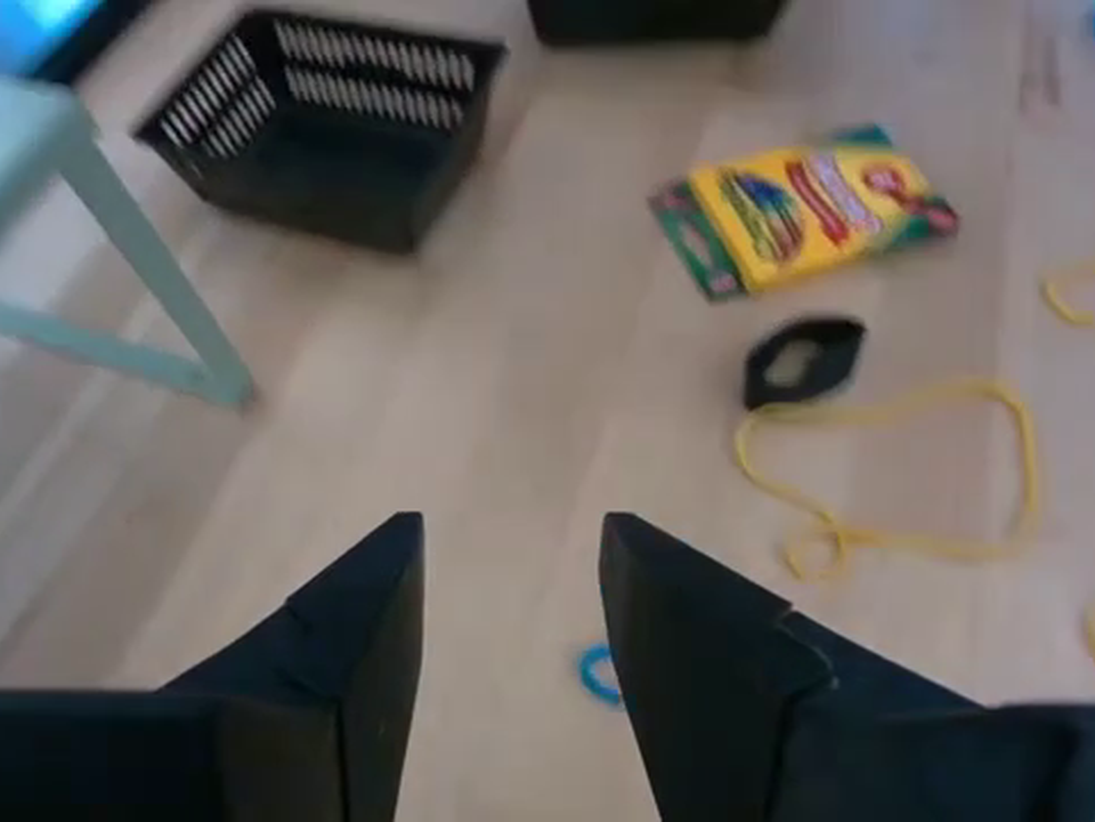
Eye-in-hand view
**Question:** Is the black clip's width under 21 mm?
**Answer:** no

